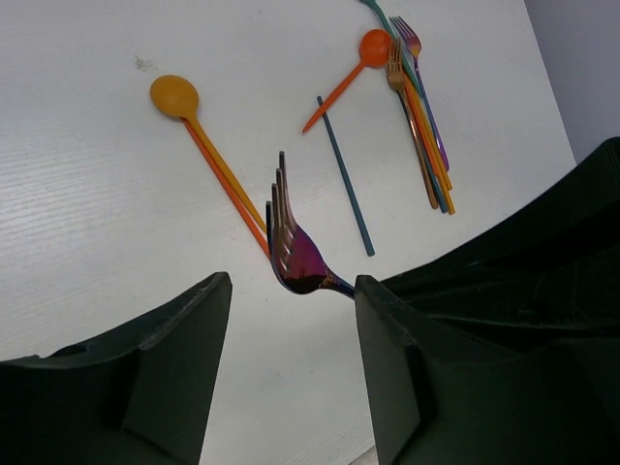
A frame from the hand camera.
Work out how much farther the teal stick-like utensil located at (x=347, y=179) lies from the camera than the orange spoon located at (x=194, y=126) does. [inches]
2.8 in
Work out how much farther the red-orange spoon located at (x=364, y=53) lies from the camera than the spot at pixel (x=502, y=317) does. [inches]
12.2 in
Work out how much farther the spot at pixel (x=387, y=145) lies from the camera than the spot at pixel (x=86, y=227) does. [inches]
5.7 in
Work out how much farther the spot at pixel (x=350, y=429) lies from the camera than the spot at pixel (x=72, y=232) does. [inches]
3.6 in
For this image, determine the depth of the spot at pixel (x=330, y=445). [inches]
15.1 in
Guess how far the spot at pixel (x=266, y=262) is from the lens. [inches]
14.7 in
